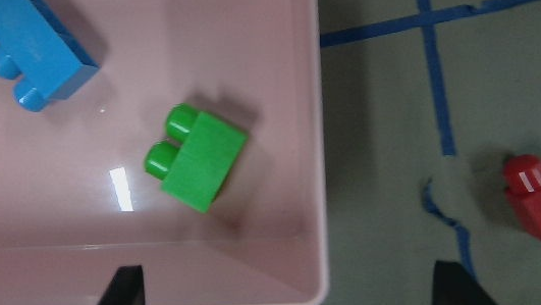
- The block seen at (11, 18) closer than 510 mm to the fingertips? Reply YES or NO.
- YES
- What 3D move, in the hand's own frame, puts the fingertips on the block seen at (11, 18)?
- 186 mm left / 102 mm up / 192 mm forward
